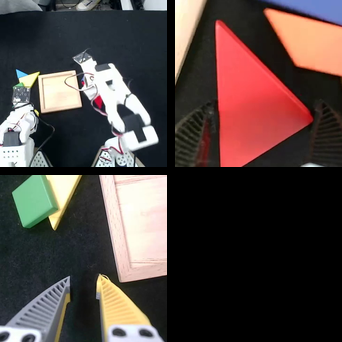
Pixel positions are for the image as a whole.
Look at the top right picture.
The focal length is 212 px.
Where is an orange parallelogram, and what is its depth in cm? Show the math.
Location: (322, 45)
Endpoints: (314, 70), (326, 22)
Apparent size = √((326 - 314)² + (70 - 22)²) = 49 px
True size ≈ 2.7 cm
Distance = focal length · true size / apparent size = 212 · 2.7 / 49 = 11.7 cm
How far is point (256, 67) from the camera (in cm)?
11.4
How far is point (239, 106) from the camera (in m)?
0.123
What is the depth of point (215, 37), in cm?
12.1
